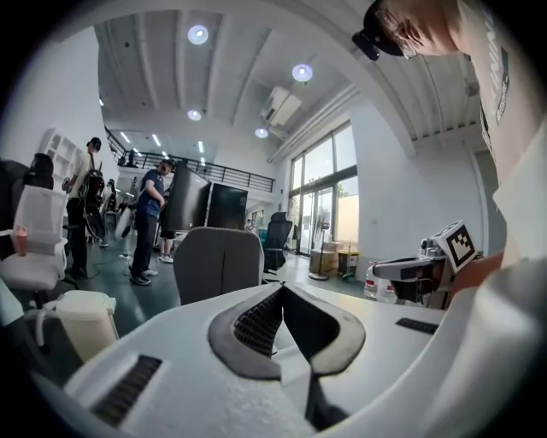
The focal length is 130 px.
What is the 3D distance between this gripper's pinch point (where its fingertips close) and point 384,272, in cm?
18.9

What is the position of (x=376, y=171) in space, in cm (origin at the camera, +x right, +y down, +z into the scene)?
(207.1, -100.5, 225.2)

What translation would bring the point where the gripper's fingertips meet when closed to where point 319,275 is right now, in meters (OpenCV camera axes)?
(0.825, 1.066, 2.316)

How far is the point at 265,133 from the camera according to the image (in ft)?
16.141

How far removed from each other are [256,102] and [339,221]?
5654mm

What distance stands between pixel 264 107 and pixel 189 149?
4.527m

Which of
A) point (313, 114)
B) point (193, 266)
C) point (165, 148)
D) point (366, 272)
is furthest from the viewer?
point (165, 148)

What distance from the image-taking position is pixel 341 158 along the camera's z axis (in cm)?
353.1

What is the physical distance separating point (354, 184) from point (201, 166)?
6297 mm

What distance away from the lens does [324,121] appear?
12.421ft

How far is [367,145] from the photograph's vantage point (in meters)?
2.440

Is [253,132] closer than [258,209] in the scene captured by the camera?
Yes

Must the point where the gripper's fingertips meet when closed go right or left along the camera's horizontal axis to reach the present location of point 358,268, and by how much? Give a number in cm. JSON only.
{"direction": "right", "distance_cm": 165.2}

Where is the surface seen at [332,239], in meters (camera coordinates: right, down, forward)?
(1.526, 0.548, 3.412)

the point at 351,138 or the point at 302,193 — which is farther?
the point at 302,193

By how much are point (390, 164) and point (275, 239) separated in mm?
2649

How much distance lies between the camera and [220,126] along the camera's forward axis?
5.414 metres

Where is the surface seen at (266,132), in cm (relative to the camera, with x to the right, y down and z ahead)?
(-48.7, -371.4, 491.3)

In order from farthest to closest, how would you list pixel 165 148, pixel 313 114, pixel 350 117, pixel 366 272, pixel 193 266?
pixel 165 148 > pixel 313 114 > pixel 350 117 > pixel 366 272 > pixel 193 266

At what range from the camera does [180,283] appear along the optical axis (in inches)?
17.22

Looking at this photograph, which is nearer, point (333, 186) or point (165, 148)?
point (333, 186)

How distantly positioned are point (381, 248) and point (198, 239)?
2.796 metres

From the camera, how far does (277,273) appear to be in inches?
96.06

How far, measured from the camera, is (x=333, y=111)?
329.9cm

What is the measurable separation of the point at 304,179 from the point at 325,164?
1.107m

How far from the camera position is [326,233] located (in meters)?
3.619

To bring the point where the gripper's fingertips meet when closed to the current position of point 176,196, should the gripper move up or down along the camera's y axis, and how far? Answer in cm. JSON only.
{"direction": "up", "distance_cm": 20.0}
